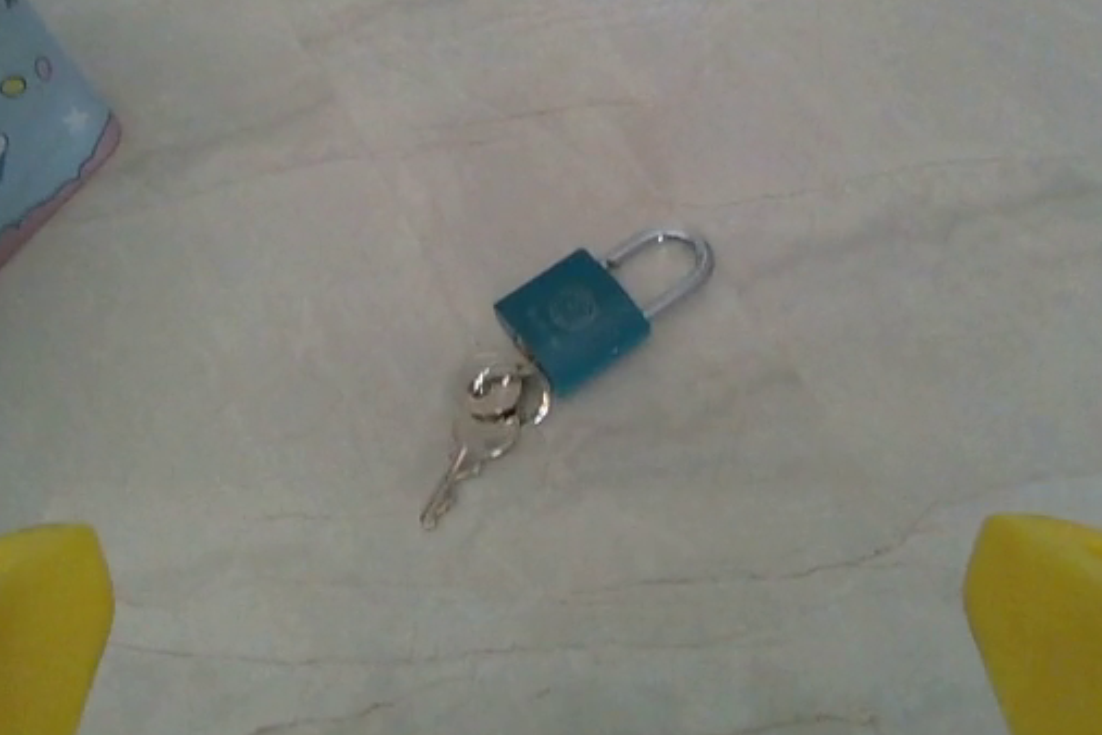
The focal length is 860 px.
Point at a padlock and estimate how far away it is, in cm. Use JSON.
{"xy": [572, 318], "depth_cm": 18.2}
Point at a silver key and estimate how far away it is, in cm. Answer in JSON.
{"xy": [477, 438], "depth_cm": 18.0}
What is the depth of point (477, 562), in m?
0.167
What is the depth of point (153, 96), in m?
0.236
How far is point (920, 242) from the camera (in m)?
0.197
